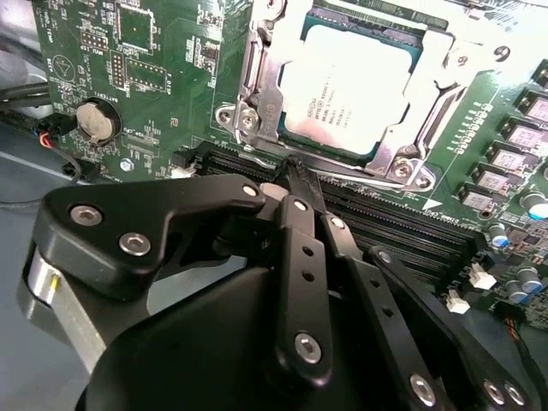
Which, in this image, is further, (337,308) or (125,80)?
(125,80)

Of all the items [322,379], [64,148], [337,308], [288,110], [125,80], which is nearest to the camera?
[322,379]

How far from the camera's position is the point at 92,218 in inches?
2.87

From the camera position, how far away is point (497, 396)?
0.077 metres

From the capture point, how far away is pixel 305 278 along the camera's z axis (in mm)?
87

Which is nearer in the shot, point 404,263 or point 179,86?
point 179,86

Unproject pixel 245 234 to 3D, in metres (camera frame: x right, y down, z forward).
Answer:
(-0.009, 0.010, 0.112)

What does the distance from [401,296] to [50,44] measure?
0.189 meters

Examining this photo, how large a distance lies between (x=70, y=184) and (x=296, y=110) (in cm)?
13.3

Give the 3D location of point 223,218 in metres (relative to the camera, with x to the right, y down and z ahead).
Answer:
(-0.015, 0.005, 0.106)

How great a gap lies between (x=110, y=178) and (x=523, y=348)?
0.237 meters

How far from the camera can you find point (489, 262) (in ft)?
0.486

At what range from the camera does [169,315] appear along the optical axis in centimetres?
6.7

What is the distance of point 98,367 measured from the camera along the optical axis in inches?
2.14

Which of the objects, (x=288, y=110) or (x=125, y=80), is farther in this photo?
(x=125, y=80)

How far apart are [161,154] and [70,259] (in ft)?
0.393

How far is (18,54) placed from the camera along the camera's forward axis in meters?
0.186

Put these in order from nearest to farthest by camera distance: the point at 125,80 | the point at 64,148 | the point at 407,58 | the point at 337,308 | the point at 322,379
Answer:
the point at 322,379
the point at 337,308
the point at 407,58
the point at 125,80
the point at 64,148

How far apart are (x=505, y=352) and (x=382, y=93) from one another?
14.7 cm

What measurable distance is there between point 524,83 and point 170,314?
139 millimetres

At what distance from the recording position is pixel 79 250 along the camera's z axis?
6.7 cm

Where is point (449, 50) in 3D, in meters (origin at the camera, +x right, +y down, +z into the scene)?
(0.061, -0.053, 0.117)

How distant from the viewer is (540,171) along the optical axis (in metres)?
0.137
